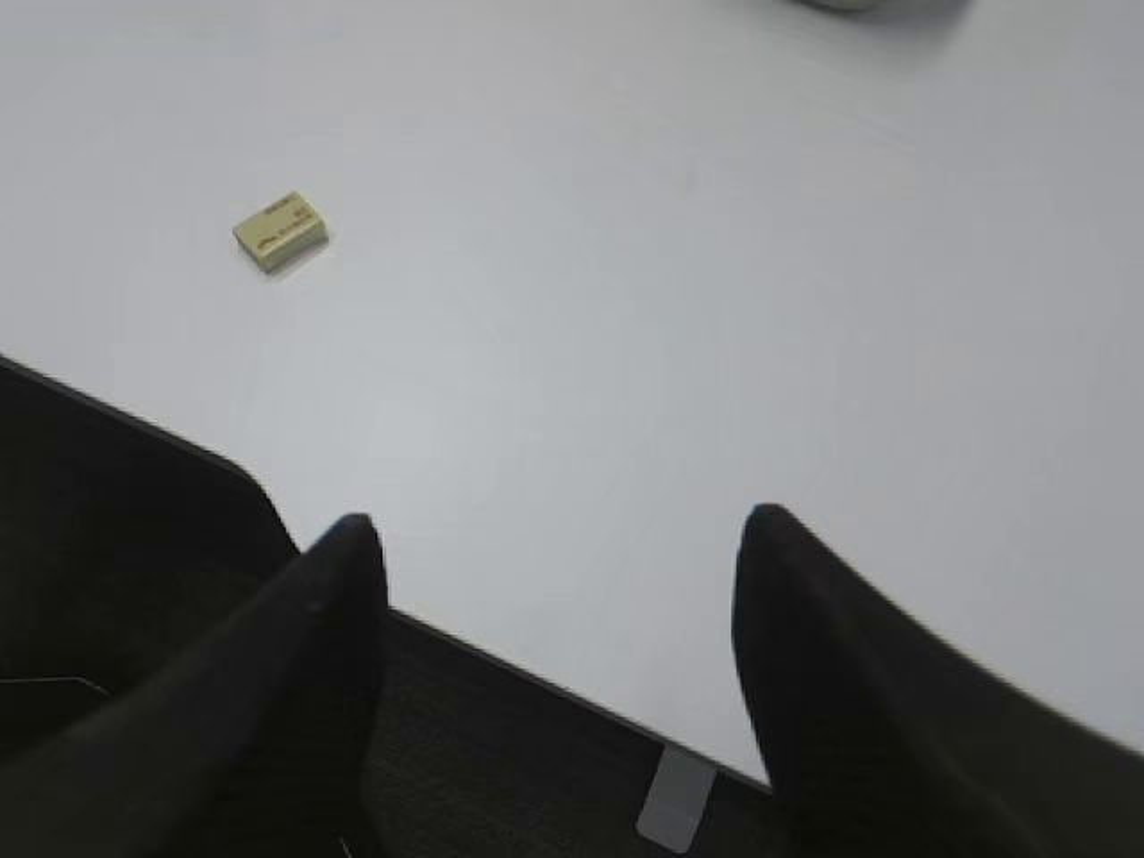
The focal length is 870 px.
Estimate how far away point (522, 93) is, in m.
0.43
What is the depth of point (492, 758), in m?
0.96
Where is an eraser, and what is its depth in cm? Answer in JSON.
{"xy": [288, 227], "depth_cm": 36.8}
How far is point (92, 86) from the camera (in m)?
0.41
